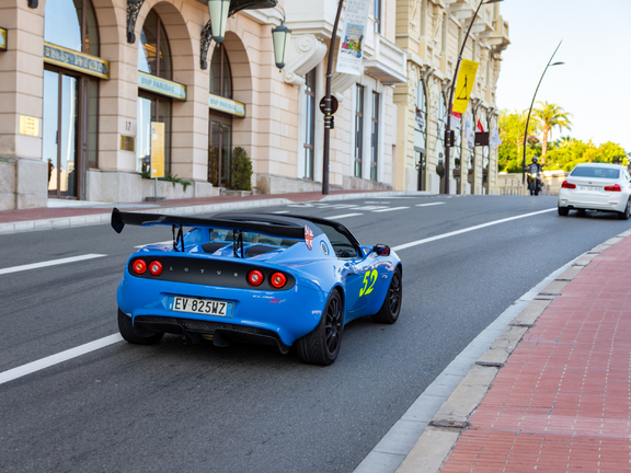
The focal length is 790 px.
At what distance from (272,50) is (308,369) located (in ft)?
84.0

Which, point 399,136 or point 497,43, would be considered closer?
point 399,136

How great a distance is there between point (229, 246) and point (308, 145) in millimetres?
28200

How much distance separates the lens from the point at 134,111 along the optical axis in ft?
76.2

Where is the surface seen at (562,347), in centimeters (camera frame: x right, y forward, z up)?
(194, 620, -87)

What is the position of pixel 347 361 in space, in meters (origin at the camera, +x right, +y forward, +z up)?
(0.25, 6.13, -0.98)

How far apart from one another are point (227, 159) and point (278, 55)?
545 cm

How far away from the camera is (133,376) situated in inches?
212

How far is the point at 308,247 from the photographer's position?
19.4 feet

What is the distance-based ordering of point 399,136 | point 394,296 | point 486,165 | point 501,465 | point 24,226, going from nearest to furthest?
point 501,465
point 394,296
point 24,226
point 399,136
point 486,165

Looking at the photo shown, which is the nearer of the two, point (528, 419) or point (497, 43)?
point (528, 419)

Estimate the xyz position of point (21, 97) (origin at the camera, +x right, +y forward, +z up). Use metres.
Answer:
(-6.93, 18.51, 3.26)

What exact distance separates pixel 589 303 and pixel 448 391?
3.50 metres

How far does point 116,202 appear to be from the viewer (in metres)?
22.3

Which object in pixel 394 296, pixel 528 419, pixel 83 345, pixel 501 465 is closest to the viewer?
pixel 501 465

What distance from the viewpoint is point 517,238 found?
50.3 ft

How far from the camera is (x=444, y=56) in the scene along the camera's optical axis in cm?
5337

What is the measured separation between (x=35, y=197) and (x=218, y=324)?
14279mm

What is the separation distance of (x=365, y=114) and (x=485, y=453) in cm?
3726

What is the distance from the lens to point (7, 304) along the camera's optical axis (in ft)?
24.8

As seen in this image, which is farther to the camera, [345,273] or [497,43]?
[497,43]

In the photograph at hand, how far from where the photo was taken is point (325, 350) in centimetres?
579

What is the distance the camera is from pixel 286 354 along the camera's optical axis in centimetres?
622
